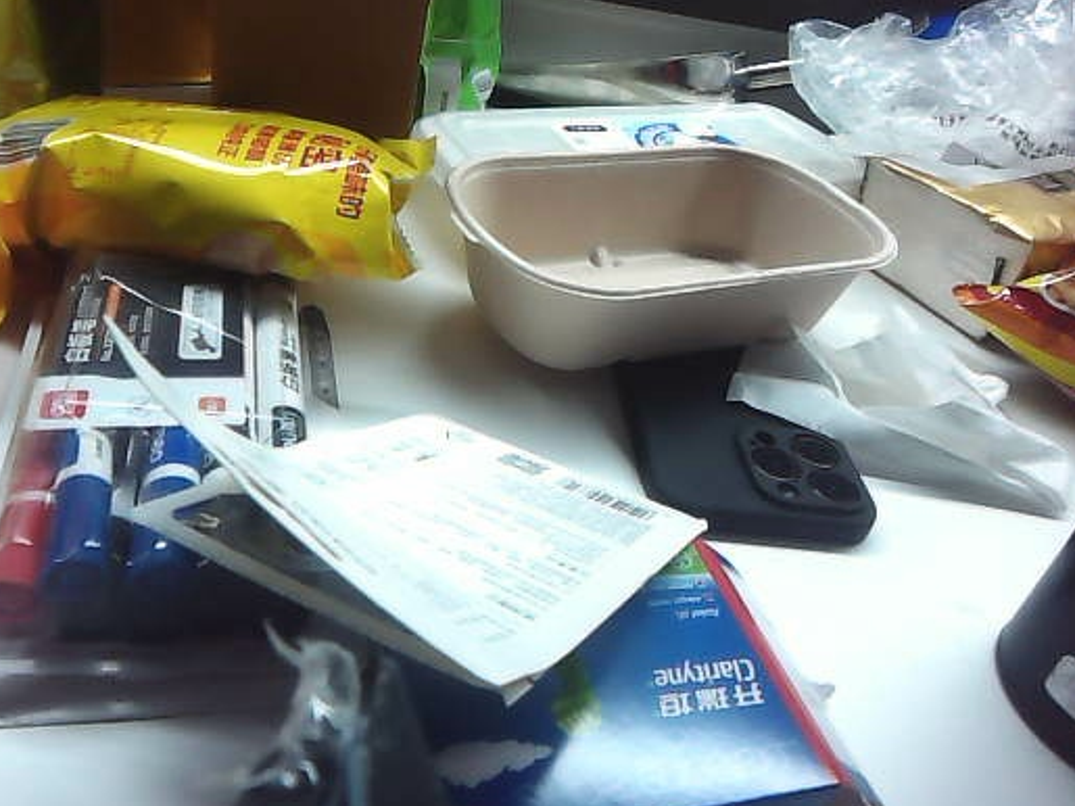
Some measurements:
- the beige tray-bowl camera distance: 0.464 m
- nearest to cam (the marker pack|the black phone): the marker pack
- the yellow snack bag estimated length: 0.130 m
